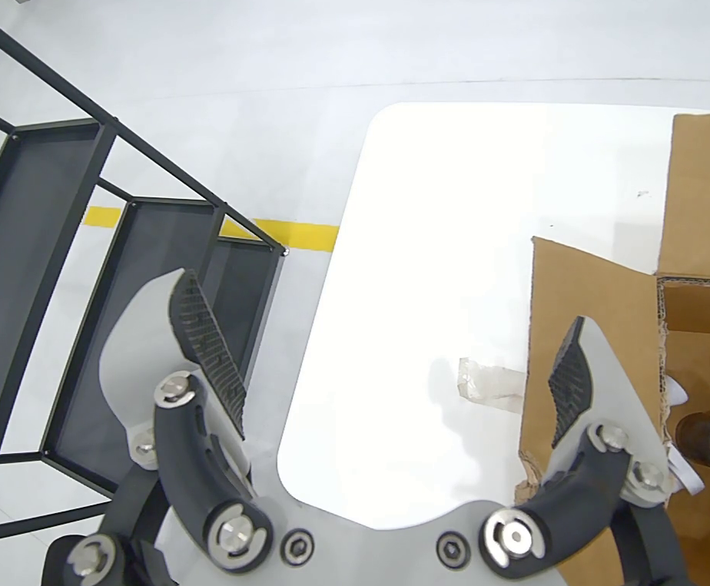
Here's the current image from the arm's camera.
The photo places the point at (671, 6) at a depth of one hundred ten centimetres.
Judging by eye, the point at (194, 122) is one hundred sixty-two centimetres from the camera.
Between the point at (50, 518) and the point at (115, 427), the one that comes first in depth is the point at (50, 518).
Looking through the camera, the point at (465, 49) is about one hundred thirty centimetres away.
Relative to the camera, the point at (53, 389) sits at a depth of one hundred forty-eight centimetres.
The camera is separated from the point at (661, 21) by one hundred nine centimetres.
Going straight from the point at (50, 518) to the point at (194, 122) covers one hundred fifty-two centimetres.
